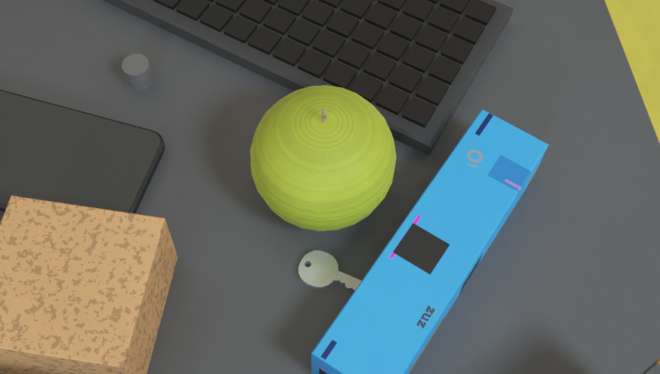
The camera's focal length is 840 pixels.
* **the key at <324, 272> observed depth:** 488 mm.
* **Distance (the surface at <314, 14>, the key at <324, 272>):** 183 mm.
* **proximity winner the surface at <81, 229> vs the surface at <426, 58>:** The surface at <81, 229>.
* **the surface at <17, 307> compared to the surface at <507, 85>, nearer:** The surface at <17, 307>.
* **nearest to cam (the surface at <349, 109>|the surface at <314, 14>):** The surface at <349, 109>.
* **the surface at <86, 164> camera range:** 515 mm.
